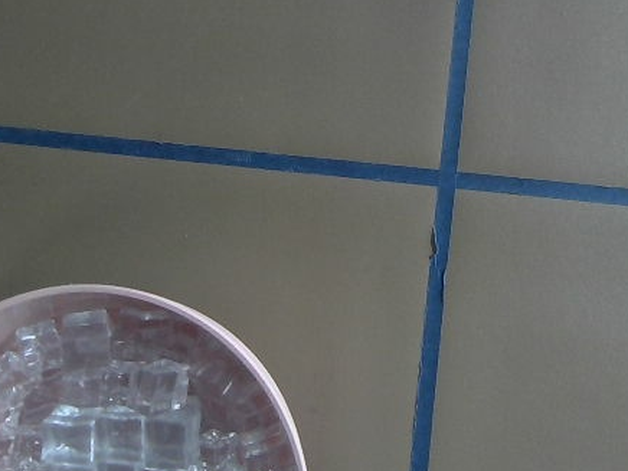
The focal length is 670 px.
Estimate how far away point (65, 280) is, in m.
0.395
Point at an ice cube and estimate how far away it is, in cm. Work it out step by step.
Position in the image: (120, 425)
Endpoints: (118, 459), (121, 406)
Size in the image = √((121 - 118)² + (459 - 406)²) = 53 px
Physical size ≈ 2.5 cm
Depth = focal length × physical size / size in the image = 670 × 2.5 / 53 = 31.6 cm
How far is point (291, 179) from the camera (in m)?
0.396
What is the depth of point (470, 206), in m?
0.391
